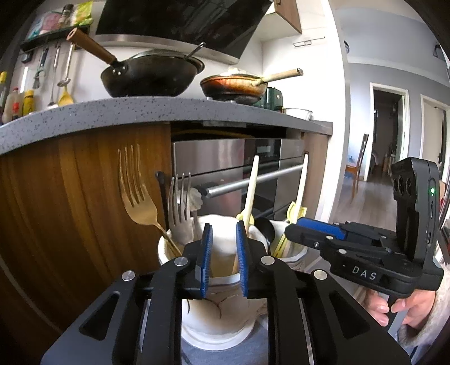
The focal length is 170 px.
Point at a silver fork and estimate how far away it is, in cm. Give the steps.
Position in the image: (180, 225)
Edge pixels: (167, 209), (189, 208)
Apparent size = sqrt((189 - 167)**2 + (209 - 208)**2) = 22 px
Real size ~ 2.0 cm
Distance = focal length * real size / apparent size = 170 * 2.0 / 22 = 15.5 cm
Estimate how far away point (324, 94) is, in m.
0.893
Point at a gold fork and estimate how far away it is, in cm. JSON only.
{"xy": [141, 209], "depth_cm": 11.7}
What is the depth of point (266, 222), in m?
0.204
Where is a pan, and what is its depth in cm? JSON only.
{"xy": [157, 72], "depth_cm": 38.7}
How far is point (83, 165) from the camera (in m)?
0.213
